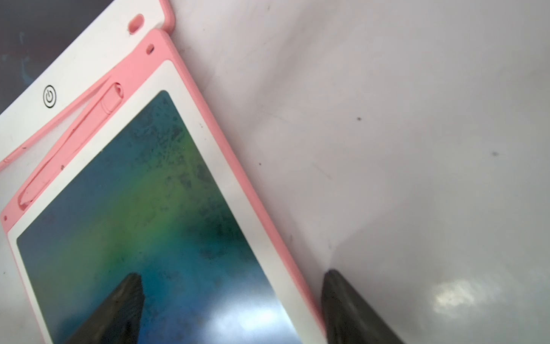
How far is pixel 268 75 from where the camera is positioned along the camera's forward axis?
9.9 centimetres

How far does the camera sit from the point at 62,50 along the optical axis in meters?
0.122

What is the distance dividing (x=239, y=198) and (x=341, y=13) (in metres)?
0.074

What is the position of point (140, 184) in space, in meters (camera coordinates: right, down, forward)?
(-0.068, 0.006, 0.119)

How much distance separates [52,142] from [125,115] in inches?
2.65

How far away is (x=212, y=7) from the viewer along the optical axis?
9.9 cm

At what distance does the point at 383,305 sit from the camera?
0.102 meters

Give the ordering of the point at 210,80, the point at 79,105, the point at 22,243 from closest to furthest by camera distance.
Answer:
the point at 210,80
the point at 79,105
the point at 22,243

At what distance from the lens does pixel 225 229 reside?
109 millimetres

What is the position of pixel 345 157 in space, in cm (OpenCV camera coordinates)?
(2.4, -0.5, 9.7)

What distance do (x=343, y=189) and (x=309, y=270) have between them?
33mm

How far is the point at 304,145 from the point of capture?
3.92 inches

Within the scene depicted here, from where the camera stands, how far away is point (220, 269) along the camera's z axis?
0.368ft

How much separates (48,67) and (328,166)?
0.166 m

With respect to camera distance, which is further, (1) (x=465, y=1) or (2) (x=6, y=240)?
(2) (x=6, y=240)

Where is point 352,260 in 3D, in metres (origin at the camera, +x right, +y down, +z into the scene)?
(0.027, 0.029, 0.102)

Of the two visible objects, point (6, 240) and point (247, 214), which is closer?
point (247, 214)

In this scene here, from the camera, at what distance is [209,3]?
9.9cm

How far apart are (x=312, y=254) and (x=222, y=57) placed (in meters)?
0.082

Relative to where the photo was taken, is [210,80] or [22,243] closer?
[210,80]

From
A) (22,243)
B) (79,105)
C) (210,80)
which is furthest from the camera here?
(22,243)

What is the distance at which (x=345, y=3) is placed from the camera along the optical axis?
0.294ft

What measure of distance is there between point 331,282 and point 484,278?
0.145 feet
